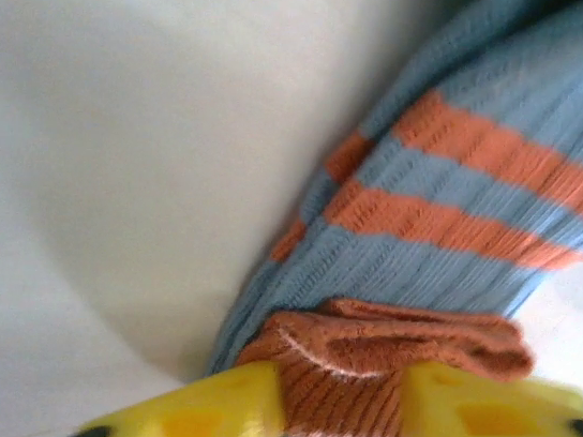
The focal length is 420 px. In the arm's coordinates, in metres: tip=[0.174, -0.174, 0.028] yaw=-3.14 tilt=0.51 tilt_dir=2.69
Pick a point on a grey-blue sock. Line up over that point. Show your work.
Grey-blue sock: pixel (471, 197)
Where the gripper would land: (338, 379)
Offset right in the image: about 0.037 m
Offset up in the image: about 0.032 m
Image right, in the arm's axes = (cos(yaw), sin(yaw)) = (cos(-3.14), sin(-3.14)) = (-1.000, -0.002)
Image up, in the arm's axes = (-sin(yaw), cos(yaw)) = (0.002, -1.000)
Move = offset right * image right + offset up * image up = 0.037 * (-1.000, -0.002) + 0.032 * (0.002, -1.000) = (-0.037, -0.032) m
Target = tip + move = (0.174, -0.174) + (-0.037, -0.032) = (0.137, -0.206) m
Length of the move = sqrt((-0.037)^2 + (-0.032)^2) = 0.049 m
Already lined up (within 0.02 m)? 0.049 >= 0.02, so no
